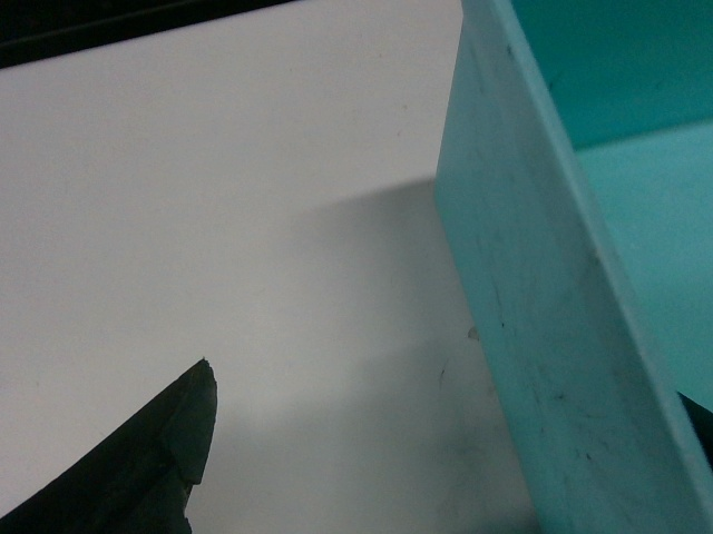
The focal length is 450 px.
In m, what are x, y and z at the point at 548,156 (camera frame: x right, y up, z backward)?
(0.028, 0.019, -0.069)

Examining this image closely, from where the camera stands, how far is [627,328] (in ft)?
0.202

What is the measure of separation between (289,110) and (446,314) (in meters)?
0.118

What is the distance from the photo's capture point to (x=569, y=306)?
0.078 meters

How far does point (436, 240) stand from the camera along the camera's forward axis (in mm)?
176

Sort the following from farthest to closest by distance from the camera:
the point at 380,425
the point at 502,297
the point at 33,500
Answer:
1. the point at 380,425
2. the point at 502,297
3. the point at 33,500

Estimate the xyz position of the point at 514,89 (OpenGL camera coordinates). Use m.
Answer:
(0.025, 0.032, -0.075)

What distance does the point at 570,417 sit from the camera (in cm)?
9.5

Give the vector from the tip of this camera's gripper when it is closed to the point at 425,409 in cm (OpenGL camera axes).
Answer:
(1.2, -2.4, -5.8)

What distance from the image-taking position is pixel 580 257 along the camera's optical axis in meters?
0.068

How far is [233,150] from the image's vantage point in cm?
19.7

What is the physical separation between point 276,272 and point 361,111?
0.276 feet

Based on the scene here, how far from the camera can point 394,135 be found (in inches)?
7.68

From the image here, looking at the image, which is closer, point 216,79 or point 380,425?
point 380,425

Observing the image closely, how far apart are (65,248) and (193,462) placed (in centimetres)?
14.4

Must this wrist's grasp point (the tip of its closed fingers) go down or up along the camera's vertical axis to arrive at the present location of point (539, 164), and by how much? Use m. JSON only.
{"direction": "up", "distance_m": 0.041}

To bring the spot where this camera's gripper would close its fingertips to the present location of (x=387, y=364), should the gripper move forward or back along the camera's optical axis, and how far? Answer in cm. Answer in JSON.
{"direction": "forward", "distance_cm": 6.3}

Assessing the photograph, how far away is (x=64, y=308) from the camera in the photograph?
0.178 m

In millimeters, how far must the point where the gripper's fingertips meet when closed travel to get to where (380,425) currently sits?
64

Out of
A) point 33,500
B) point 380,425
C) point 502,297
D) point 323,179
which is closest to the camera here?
point 33,500

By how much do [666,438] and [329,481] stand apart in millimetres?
115

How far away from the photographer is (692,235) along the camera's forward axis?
17.7cm

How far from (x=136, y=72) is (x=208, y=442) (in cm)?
20.1

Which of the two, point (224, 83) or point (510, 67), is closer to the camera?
point (510, 67)

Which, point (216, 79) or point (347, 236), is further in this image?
point (216, 79)

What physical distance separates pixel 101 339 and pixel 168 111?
0.107m

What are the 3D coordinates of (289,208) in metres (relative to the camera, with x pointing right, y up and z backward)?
(-0.032, 0.029, -0.186)
